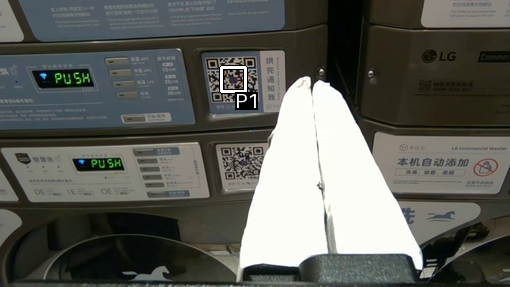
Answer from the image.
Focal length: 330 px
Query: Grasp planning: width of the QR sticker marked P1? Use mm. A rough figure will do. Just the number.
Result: 100
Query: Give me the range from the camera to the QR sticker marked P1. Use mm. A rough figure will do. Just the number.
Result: 413
